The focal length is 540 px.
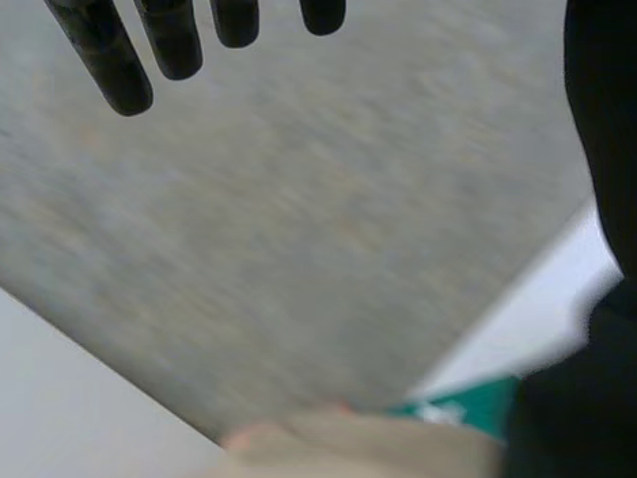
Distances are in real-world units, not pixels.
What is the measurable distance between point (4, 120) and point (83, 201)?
101 mm

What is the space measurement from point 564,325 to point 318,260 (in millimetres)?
224

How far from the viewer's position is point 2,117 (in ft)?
1.63

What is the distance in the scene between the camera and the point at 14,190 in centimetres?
51.3

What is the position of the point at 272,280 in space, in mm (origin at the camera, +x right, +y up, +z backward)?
(-44, -40, -522)

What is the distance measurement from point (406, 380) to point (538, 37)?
1.140 ft

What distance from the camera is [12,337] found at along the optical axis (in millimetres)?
498

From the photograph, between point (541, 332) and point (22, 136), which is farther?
point (22, 136)

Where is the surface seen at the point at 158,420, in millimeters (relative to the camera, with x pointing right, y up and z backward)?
(-155, -176, -524)

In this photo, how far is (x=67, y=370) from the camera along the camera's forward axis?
0.51 meters

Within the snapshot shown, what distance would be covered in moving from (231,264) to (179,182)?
0.09 m

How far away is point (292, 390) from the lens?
54.9cm

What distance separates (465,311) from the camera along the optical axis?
0.52 meters

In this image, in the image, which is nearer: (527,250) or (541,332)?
(541,332)

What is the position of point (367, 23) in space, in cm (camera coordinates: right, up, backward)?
(4.3, 18.9, -46.2)

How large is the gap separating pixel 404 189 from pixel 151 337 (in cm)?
29.1

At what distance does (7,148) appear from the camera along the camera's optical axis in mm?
504

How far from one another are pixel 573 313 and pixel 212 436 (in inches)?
14.97

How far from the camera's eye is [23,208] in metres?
0.52

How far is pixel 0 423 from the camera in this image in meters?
0.45
